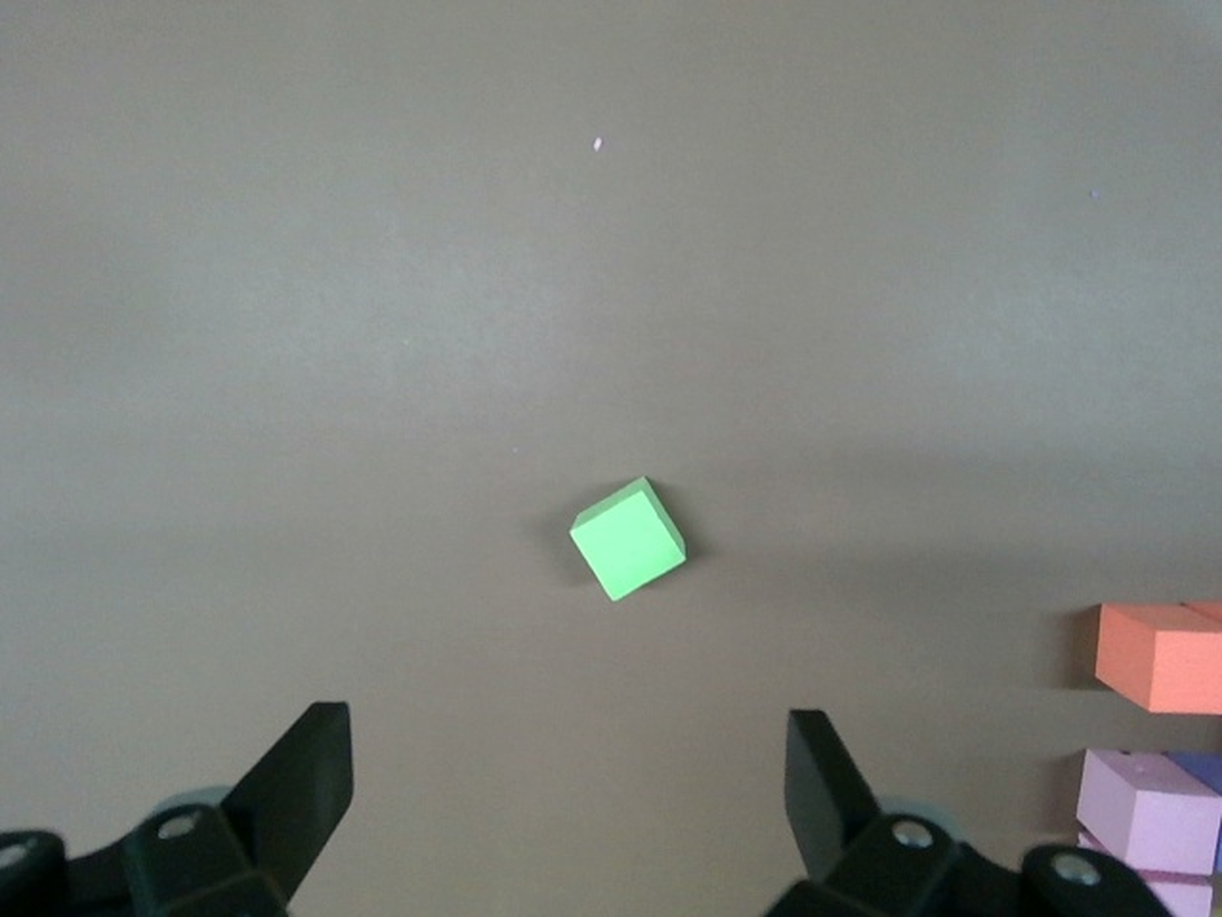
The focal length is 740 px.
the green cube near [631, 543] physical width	7 cm.
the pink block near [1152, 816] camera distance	52 cm.
